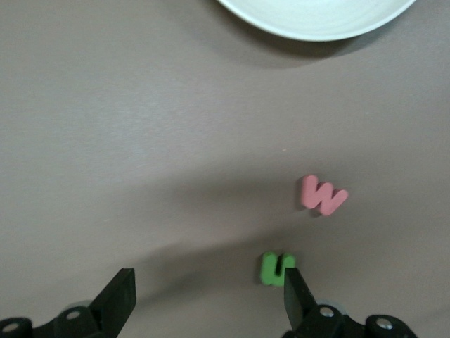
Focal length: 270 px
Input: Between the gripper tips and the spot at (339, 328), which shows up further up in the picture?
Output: the gripper tips
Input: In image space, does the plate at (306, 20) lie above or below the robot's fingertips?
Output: above
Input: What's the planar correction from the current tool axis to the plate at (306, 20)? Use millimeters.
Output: 67 mm to the right, 167 mm up
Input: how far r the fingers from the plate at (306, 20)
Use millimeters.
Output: 186 mm
